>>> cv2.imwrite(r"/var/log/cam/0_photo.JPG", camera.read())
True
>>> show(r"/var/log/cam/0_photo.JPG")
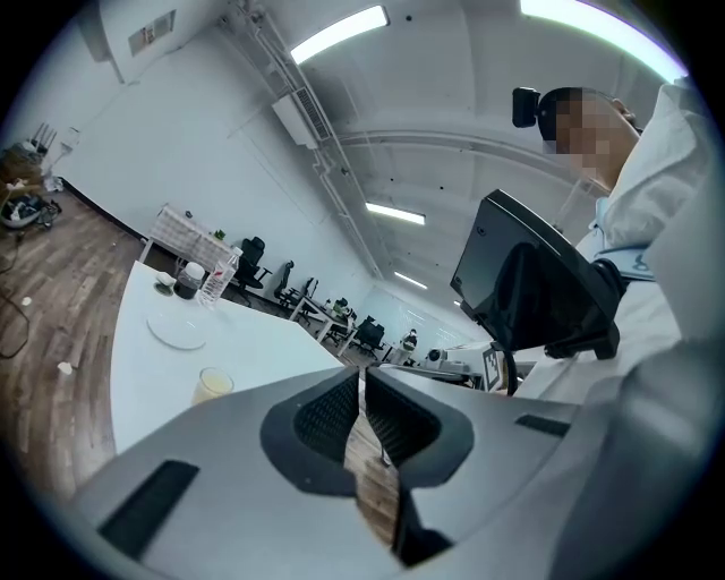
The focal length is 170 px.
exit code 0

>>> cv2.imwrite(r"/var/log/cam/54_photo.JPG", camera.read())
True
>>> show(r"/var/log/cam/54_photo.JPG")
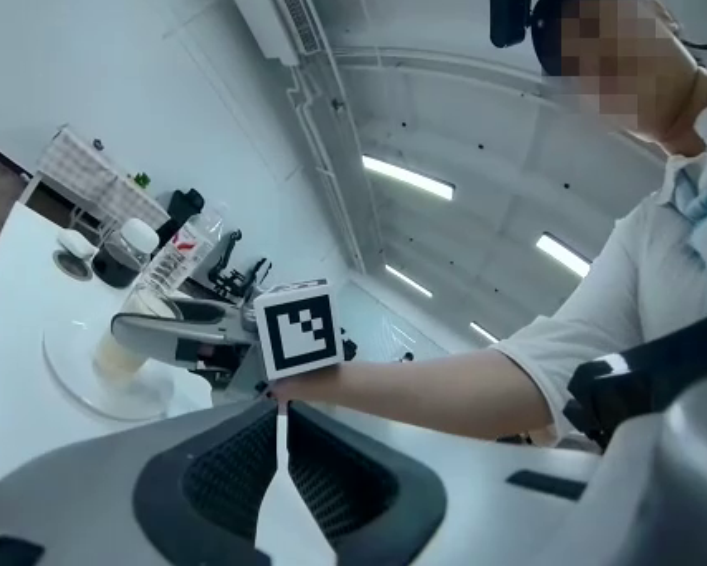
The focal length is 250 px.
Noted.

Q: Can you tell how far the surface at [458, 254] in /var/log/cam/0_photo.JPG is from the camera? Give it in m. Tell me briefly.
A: About 3.95 m from the camera.
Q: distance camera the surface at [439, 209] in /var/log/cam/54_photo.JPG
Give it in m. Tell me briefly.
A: 4.13 m, roughly.
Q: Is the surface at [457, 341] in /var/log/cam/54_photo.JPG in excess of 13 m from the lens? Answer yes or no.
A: no
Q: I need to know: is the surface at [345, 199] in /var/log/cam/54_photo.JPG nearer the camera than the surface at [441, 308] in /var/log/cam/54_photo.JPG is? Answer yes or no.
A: yes
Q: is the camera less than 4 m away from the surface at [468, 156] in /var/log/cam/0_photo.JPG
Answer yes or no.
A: yes
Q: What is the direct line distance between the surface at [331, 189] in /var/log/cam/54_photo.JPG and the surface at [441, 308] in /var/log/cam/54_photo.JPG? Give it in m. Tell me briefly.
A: Best guess: 3.67 m.
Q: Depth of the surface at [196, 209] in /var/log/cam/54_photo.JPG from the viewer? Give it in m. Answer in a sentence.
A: It's roughly 2.48 m from the lens.
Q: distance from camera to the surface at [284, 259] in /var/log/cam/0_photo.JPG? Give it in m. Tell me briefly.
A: Approximately 3.49 m.
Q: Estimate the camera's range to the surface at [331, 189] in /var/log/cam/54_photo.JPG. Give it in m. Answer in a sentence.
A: Its depth is about 4.16 m.
